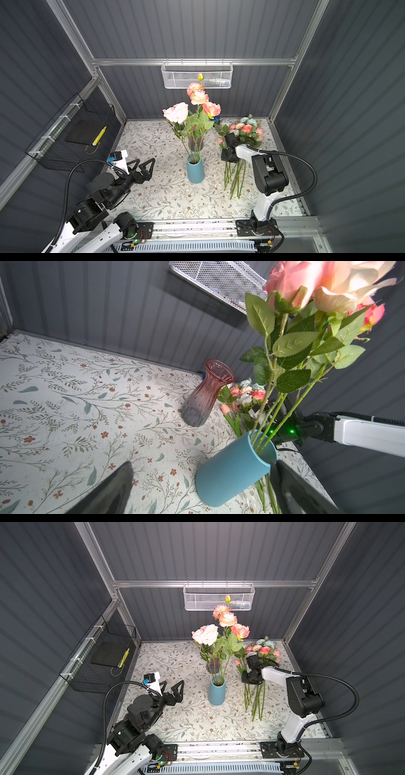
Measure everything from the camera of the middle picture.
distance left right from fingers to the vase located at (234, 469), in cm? Right: 6.5 centimetres
